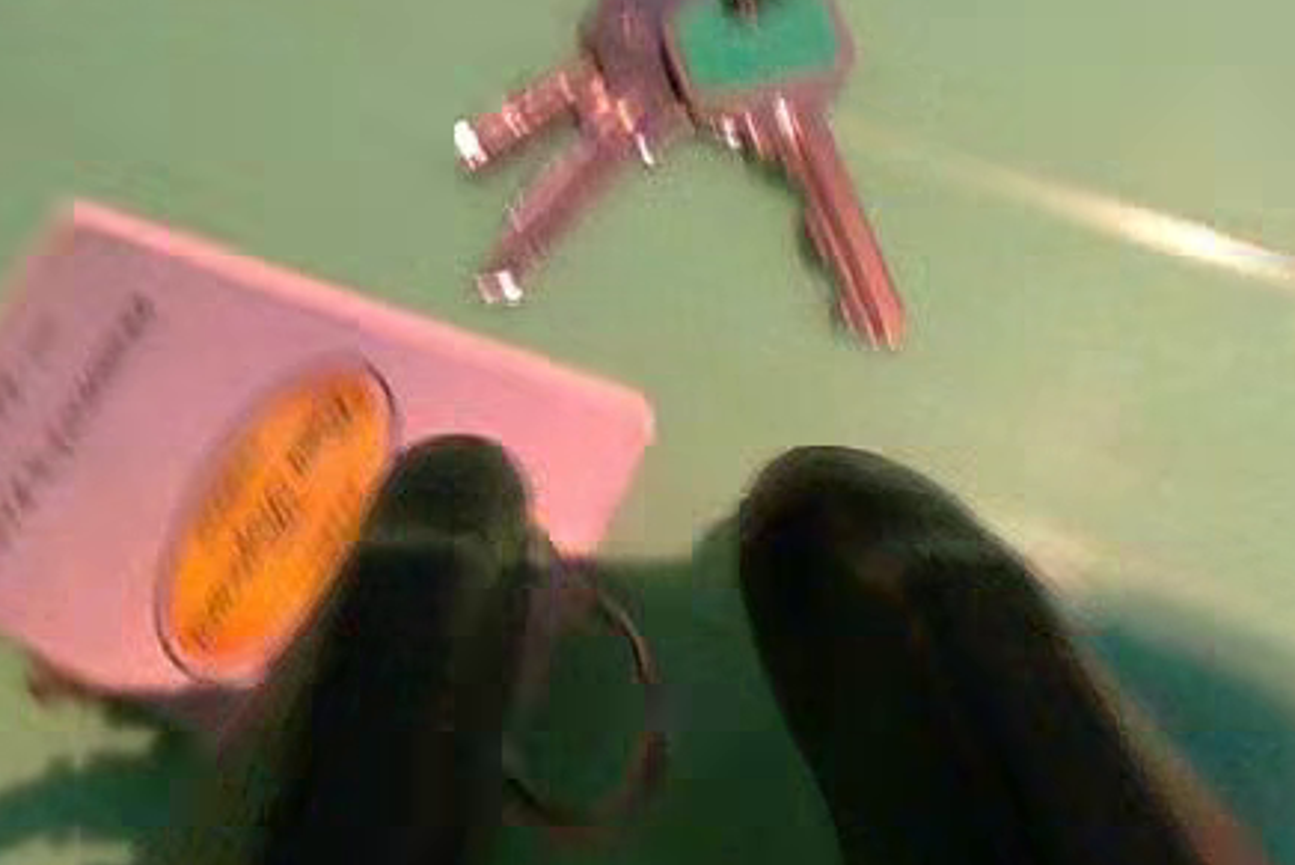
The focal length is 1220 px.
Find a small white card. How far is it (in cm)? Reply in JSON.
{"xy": [138, 480], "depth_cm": 13.0}
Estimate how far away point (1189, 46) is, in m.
0.135
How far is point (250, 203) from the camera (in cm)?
14.4
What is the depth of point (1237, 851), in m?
0.061
